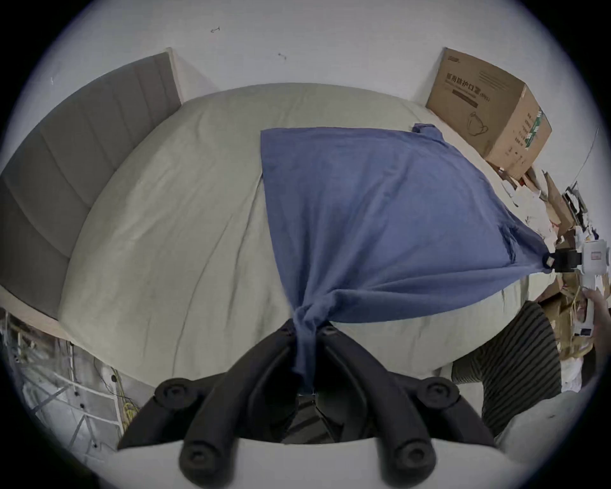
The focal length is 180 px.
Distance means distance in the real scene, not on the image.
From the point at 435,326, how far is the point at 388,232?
0.143 meters

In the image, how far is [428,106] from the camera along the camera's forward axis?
760 millimetres

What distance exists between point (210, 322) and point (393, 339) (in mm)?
204

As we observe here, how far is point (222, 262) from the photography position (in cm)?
20.5

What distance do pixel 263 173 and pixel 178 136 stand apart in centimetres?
38.1

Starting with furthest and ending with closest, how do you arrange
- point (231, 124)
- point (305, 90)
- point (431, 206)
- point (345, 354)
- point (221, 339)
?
point (305, 90) → point (231, 124) → point (431, 206) → point (221, 339) → point (345, 354)

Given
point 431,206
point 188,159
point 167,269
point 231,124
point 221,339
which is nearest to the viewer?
point 221,339

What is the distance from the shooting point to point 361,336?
6.79 inches

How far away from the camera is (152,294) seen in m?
0.176

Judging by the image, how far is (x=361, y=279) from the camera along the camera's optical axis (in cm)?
19.9

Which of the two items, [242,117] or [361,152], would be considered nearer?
[361,152]

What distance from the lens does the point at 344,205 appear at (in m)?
0.253

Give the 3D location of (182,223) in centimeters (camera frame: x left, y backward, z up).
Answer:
(18.4, -22.9, 3.3)

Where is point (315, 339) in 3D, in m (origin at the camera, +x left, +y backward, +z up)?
(-0.005, -0.088, -0.050)

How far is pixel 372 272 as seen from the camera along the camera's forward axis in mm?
205

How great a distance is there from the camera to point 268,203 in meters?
0.251

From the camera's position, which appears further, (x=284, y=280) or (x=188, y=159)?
(x=188, y=159)

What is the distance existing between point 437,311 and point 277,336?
21.1cm

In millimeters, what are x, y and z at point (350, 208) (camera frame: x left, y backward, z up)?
(-64, -251, 53)

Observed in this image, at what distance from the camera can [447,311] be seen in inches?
7.18

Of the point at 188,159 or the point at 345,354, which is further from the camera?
the point at 188,159

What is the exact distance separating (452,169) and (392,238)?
0.350m

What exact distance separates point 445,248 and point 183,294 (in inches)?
14.84
